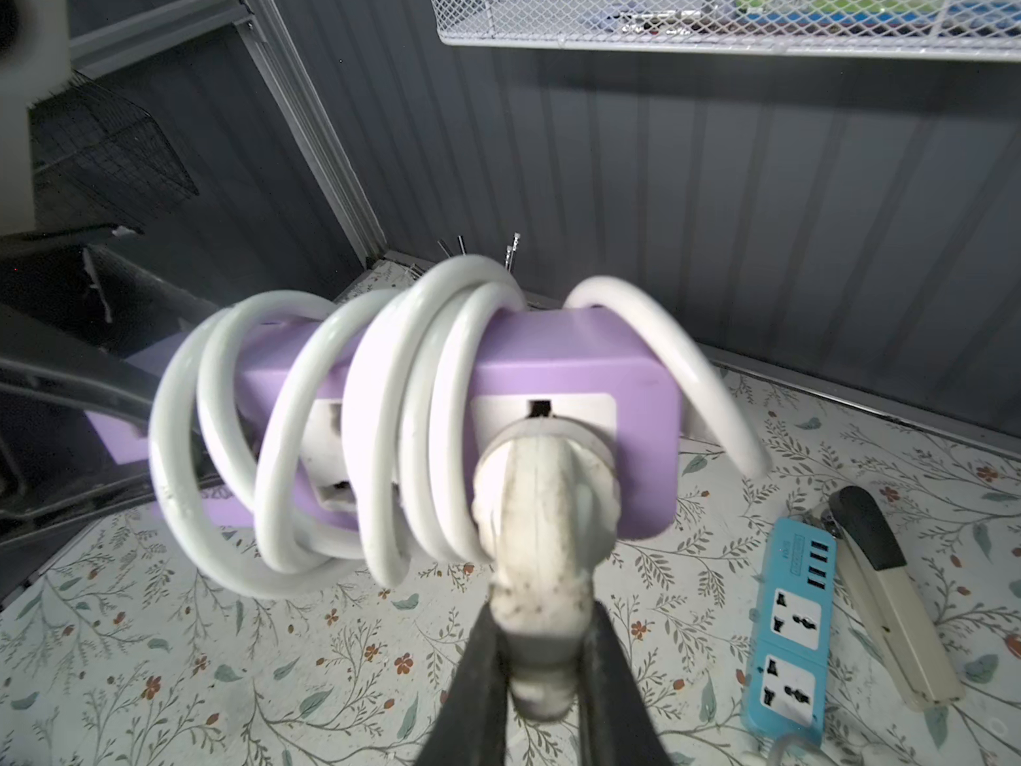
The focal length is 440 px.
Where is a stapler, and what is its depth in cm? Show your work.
Position in the image: (893, 588)
Edge pixels: (858, 614), (915, 586)
Size in pixels = √((915 − 858)² + (614 − 586)²) = 64 px
Actual size ≈ 5.1 cm
Distance from the camera = focal length × actual size ÷ size in pixels = 440 × 5.1 ÷ 64 = 35.1 cm
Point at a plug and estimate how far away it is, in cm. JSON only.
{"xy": [537, 509], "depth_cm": 8.1}
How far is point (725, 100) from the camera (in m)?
0.387
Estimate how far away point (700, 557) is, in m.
0.420
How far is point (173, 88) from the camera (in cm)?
55.1
